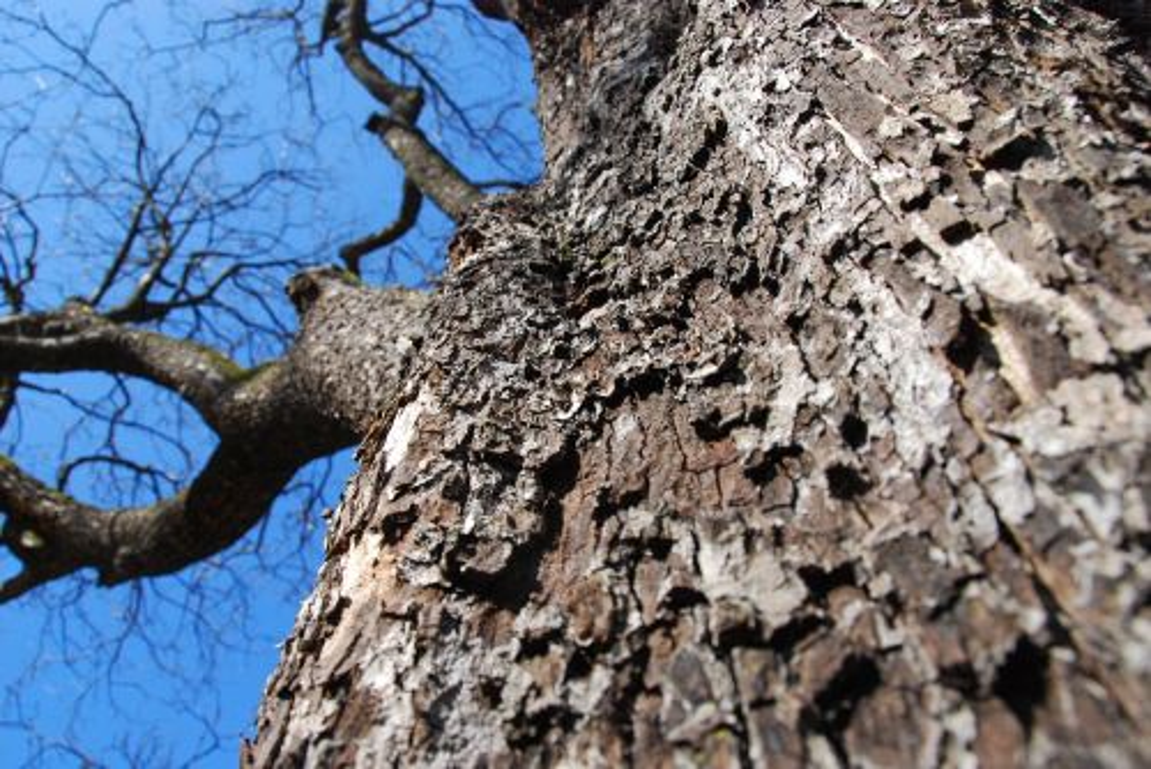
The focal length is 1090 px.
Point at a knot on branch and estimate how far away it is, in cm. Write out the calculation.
Position in the image: (316, 286)
Edge pixels: (288, 298), (348, 272)
Size in the image = √((348 − 288)² + (298 − 272)²) = 65 px
True size ≈ 11.9 cm
Distance from the camera = focal length × true size ÷ size in the image = 1090 × 11.9 ÷ 65 = 199.6 cm
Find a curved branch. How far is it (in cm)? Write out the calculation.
Position in the image: (387, 231)
Edge pixels: (346, 265), (422, 194)
Size in the image = √((422 − 346)² + (265 − 194)²) = 104 px
True size ≈ 30.3 cm
Distance from the camera = focal length × true size ÷ size in the image = 1090 × 30.3 ÷ 104 = 317.6 cm
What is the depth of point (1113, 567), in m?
0.955
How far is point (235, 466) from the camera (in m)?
2.067
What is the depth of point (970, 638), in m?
0.966
